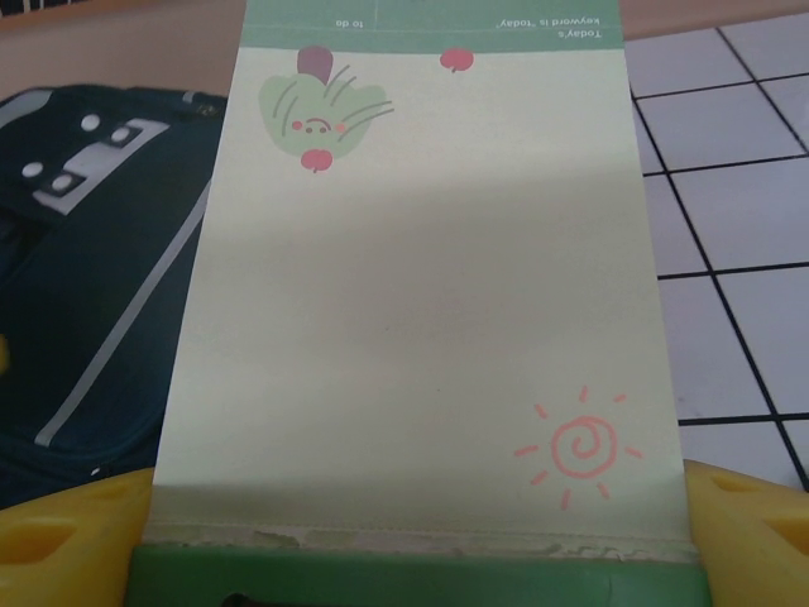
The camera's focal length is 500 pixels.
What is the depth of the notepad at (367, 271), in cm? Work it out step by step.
Actual span ≈ 8.6 cm
Edge pixels: (195, 266), (656, 281)
Span in the image = √((656 - 195)² + (281 - 266)²) = 461 px
Depth = focal length · actual span / span in the image = 500 · 8.6 / 461 = 9.3 cm
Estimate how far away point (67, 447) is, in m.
0.246
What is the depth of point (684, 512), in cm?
7.2
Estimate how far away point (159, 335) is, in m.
0.267
